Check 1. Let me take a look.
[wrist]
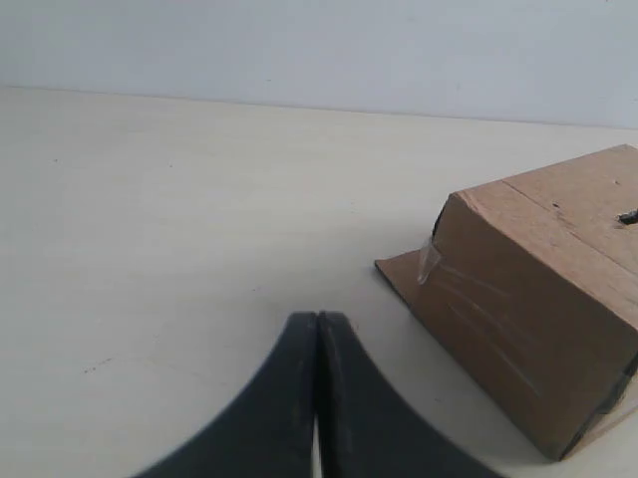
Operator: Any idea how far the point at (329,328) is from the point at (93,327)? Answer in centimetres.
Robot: Estimated: 28.0 cm.
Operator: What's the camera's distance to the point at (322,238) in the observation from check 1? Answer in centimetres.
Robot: About 43.4 cm from the camera.
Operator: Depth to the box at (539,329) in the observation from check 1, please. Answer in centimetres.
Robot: The depth is 27.1 cm.
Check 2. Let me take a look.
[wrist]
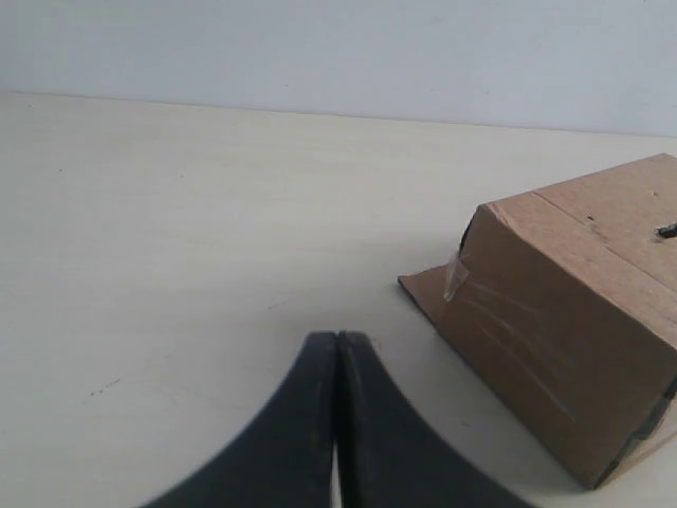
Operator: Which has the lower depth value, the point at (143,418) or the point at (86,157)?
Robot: The point at (143,418) is closer.
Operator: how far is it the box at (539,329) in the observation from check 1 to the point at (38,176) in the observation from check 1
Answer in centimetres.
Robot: They're about 45.3 cm apart.
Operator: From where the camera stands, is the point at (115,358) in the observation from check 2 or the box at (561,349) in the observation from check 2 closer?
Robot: The box at (561,349) in the observation from check 2, it seems.
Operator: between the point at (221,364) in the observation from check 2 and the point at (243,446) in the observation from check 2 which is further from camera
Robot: I'd go with the point at (221,364) in the observation from check 2.
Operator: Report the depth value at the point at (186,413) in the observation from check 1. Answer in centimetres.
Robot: Close to 28.8 cm.
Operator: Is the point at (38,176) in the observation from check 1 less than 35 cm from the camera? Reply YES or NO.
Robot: NO.
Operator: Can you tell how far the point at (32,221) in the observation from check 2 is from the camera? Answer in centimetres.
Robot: About 43.5 cm.
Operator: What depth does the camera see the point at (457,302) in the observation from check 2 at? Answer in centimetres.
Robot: 34.0 cm or so.
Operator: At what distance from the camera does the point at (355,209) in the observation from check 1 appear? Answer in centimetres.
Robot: Roughly 47.7 cm.
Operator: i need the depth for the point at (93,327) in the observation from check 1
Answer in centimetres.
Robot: Close to 33.4 cm.
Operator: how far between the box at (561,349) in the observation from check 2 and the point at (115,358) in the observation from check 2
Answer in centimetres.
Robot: That's roughly 26.2 cm.
